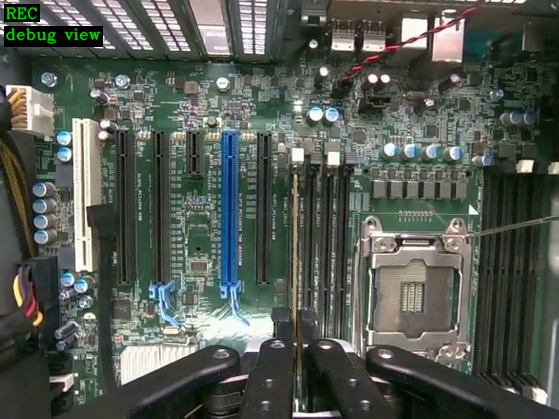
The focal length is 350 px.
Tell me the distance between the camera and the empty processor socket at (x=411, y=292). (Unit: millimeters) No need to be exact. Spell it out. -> Two hundred nineteen millimetres.
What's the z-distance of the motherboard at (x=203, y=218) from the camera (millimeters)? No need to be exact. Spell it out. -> Two hundred ten millimetres.
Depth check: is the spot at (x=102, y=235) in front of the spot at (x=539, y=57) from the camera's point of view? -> Yes.
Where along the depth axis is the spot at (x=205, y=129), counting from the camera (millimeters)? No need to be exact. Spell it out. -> Two hundred seven millimetres.
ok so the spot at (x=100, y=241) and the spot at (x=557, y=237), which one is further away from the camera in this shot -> The spot at (x=557, y=237).
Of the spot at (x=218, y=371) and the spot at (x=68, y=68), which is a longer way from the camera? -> The spot at (x=68, y=68).
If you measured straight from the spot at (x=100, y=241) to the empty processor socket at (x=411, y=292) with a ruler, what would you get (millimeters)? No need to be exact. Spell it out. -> One hundred ninety millimetres.
